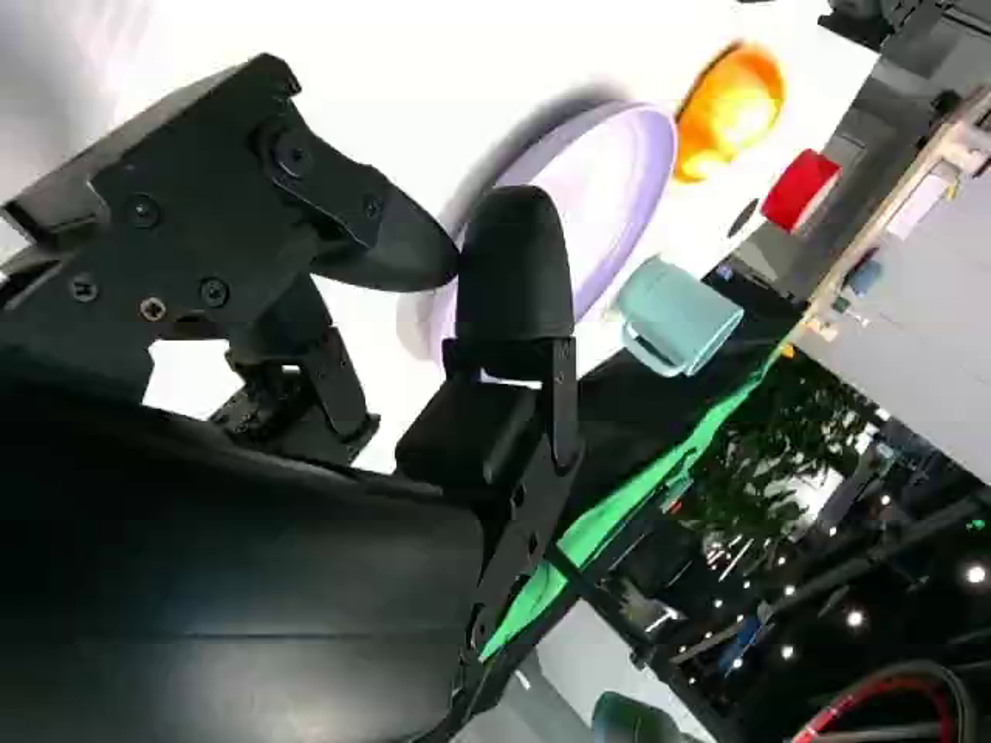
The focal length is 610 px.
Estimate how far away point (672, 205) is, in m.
0.52
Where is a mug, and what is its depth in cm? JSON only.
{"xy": [677, 318], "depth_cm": 54.7}
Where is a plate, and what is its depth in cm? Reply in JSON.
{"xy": [596, 186], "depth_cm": 37.2}
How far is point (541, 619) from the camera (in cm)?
124.1
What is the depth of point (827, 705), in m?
4.82
